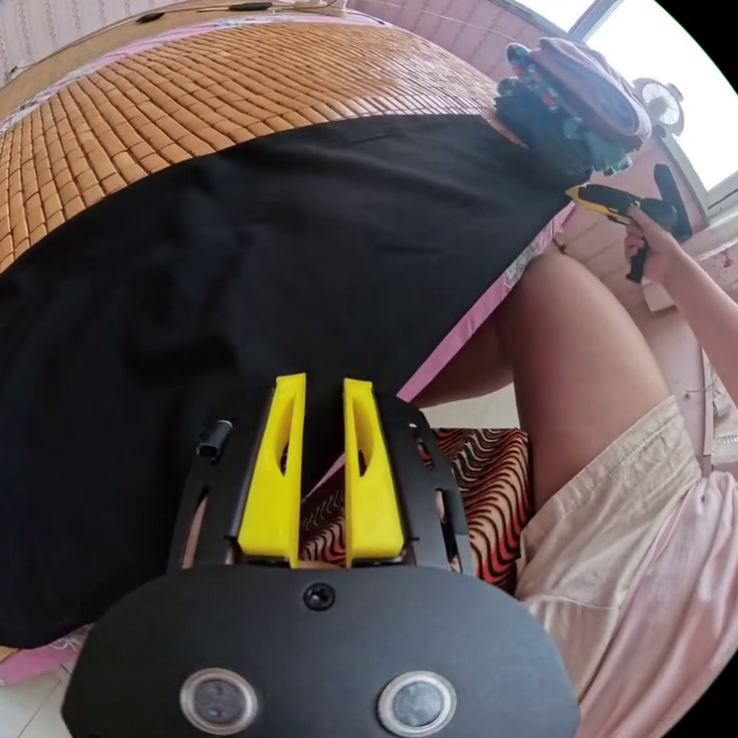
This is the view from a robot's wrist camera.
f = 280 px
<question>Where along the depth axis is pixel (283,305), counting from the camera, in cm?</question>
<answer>20.6 cm</answer>
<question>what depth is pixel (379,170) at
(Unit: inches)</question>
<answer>10.9 in</answer>
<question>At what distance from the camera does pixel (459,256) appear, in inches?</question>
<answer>11.2 in</answer>
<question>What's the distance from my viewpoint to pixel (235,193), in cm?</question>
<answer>21.3 cm</answer>
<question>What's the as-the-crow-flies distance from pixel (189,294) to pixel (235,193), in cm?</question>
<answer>11.3 cm</answer>
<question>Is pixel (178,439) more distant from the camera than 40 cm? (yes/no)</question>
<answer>no</answer>
